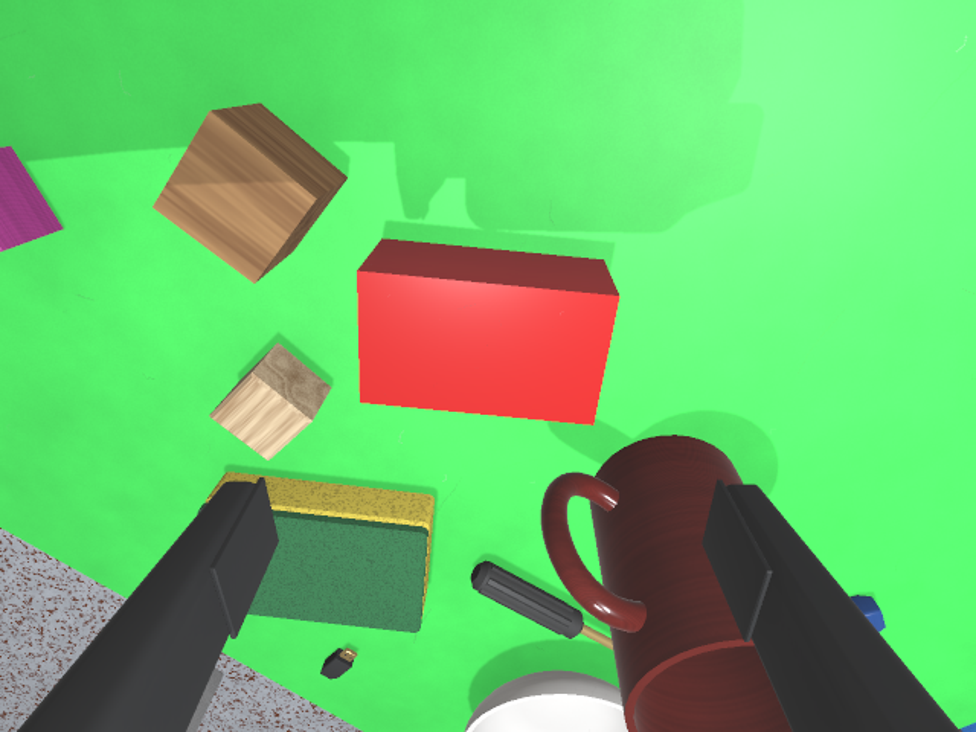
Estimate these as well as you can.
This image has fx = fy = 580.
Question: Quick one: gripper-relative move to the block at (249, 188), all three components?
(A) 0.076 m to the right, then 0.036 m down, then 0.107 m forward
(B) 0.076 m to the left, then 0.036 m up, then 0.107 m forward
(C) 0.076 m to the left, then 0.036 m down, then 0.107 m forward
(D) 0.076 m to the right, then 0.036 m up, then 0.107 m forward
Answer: B

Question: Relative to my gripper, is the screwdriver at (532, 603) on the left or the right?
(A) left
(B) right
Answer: B

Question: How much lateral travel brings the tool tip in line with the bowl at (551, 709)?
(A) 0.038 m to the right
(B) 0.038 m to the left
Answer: A

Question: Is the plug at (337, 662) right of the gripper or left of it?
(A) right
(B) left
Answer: B

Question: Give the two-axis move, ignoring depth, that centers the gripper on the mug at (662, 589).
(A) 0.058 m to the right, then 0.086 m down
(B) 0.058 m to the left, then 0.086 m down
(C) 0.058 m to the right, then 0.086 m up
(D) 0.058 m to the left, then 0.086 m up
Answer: A

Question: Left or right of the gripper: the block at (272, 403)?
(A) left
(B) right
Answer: A

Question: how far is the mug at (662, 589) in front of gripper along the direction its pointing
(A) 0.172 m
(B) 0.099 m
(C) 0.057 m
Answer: C

